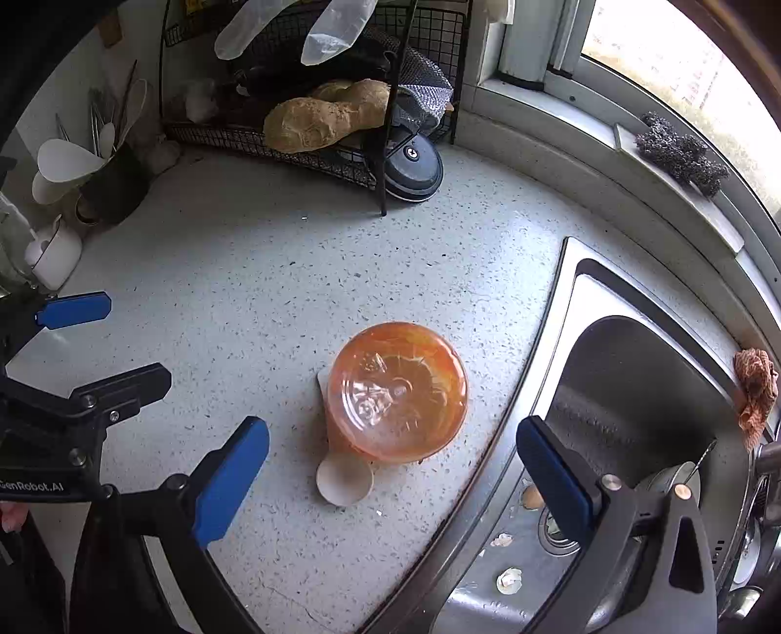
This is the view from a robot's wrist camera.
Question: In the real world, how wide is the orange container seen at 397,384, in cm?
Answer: Around 5.9 cm, I'd say.

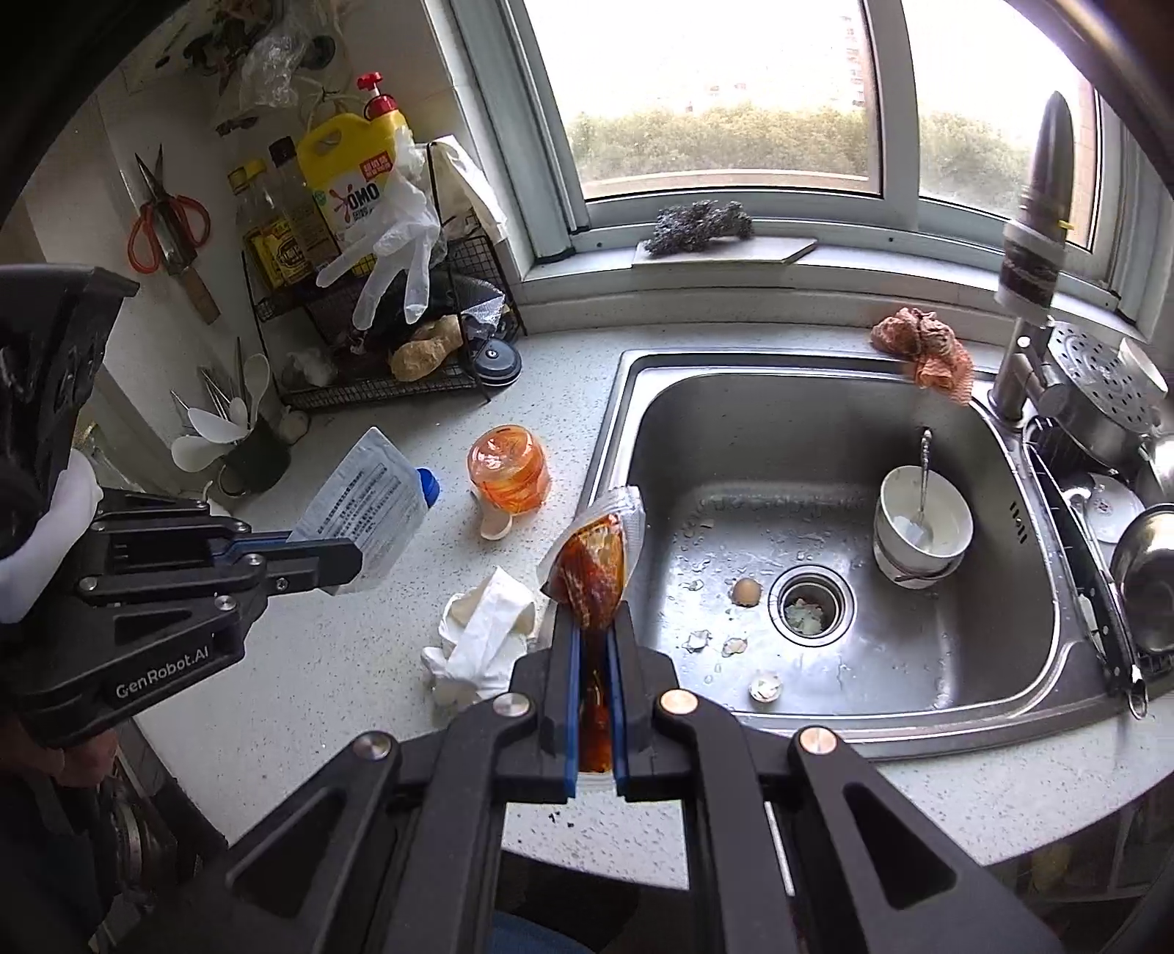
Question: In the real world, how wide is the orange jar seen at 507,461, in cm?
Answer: Around 6.0 cm, I'd say.

